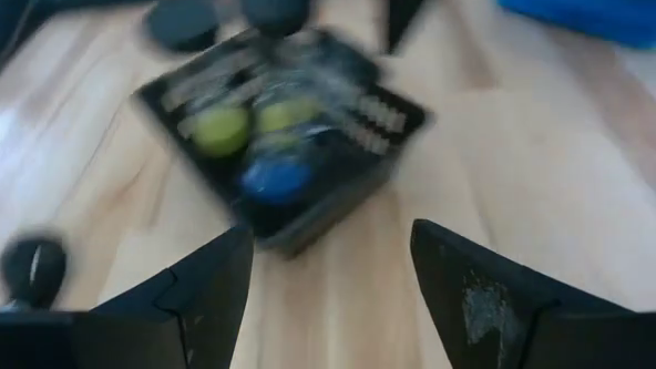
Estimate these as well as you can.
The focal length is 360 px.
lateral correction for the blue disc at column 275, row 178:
2.6 centimetres left
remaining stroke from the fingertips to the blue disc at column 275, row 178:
8.5 centimetres
